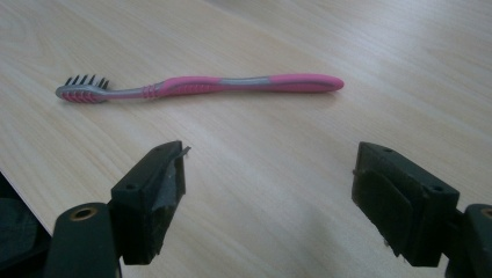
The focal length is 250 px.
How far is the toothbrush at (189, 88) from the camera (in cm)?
16.3
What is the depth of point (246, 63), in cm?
18.7
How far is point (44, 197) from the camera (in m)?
0.137
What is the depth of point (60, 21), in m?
0.213
